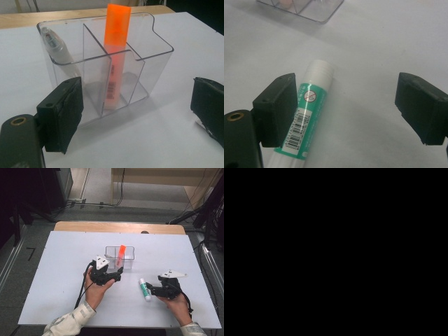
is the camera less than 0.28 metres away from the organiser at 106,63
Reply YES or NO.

YES

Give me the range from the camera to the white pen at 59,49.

0.088 metres

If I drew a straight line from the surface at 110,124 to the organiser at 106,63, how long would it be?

0.093 metres

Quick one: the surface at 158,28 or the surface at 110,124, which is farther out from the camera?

The surface at 158,28

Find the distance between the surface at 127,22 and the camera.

0.152 metres

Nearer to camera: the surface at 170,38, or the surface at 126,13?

The surface at 126,13

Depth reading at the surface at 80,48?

0.170 metres

